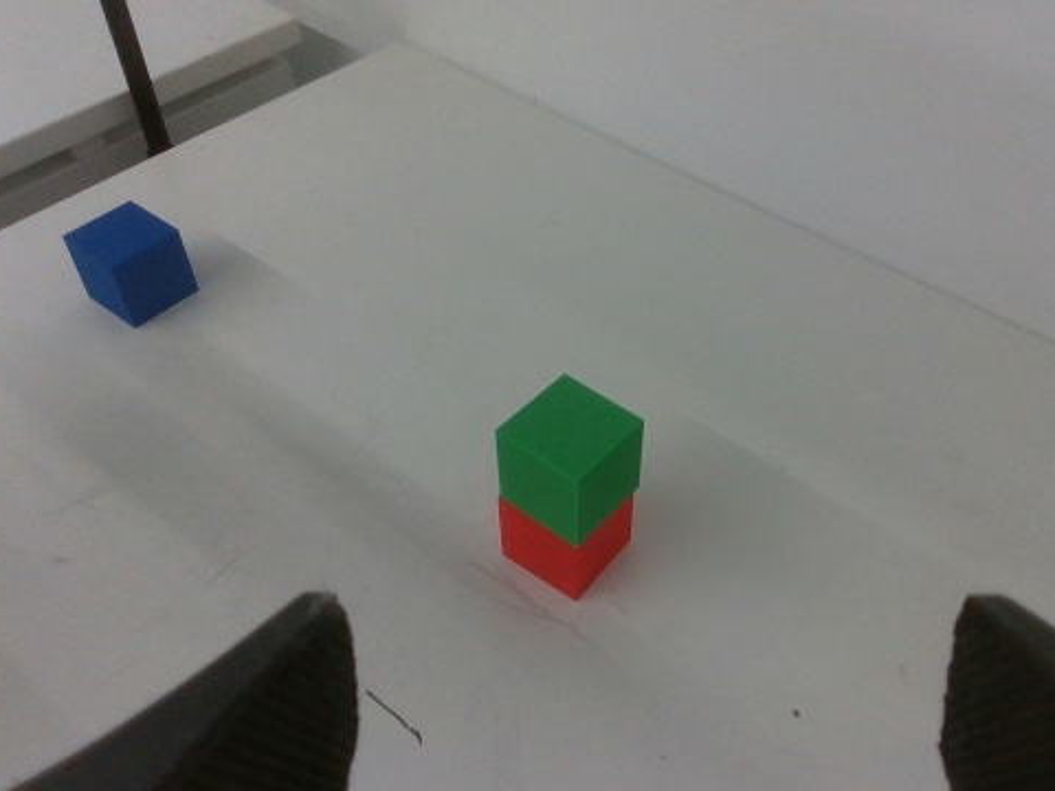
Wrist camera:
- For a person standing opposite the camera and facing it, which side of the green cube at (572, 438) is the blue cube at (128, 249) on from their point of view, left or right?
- right
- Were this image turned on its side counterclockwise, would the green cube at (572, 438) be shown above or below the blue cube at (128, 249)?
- above
